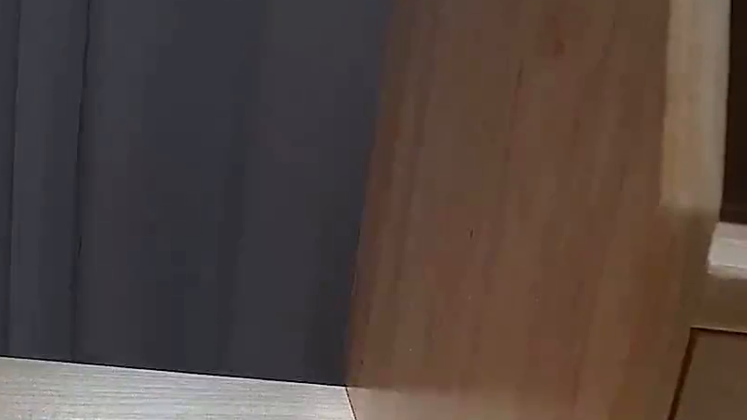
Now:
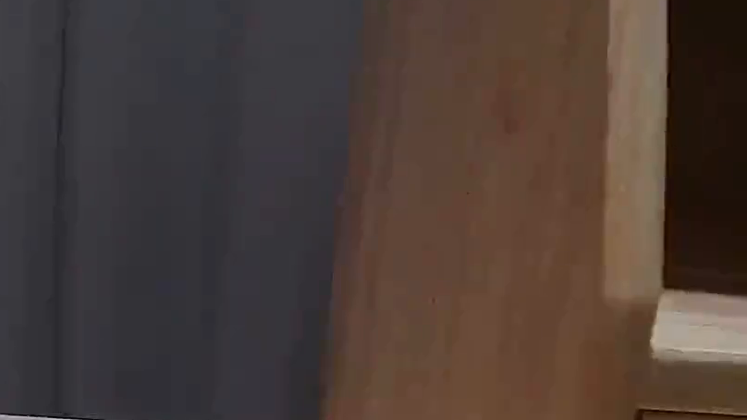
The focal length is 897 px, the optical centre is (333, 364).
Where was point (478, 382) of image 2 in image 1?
[519, 311]
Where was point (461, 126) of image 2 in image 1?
[505, 54]
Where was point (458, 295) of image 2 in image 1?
[498, 226]
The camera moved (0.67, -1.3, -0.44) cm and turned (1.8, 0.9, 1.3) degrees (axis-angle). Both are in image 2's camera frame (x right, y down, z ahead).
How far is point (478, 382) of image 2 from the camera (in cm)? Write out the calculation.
Match in image 1: (519, 311)
Lens distortion: small
With the camera's turn undone = (519, 311) rotated by (-1.8, -0.9, -1.3) degrees = (503, 335)
Parallax in y = 335 - 382 = -47 px
Pixels from centre = 335 - 364 = -29 px
Depth = (focal length * move down - pixels from centre * move ahead) / parallax = (897 * (-1.3) - (-29) * (-0.44)) / (-47) = (-1166.1 - 12.76) / (-47) = -1178.86 / (-47) = 25.1 cm
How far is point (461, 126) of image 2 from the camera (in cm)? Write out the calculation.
Match in image 1: (505, 54)
Lens distortion: small
With the camera's turn undone = (505, 54) rotated by (-1.8, -0.9, -1.3) degrees = (482, 82)
Parallax in y = 82 - 126 = -44 px
Pixels from centre = 82 - 364 = -282 px
Depth = (focal length * move down - pixels from centre * move ahead) / parallax = (897 * (-1.3) - (-282) * (-0.44)) / (-44) = (-1166.1 - 124.08) / (-44) = -1290.18 / (-44) = 29.3 cm
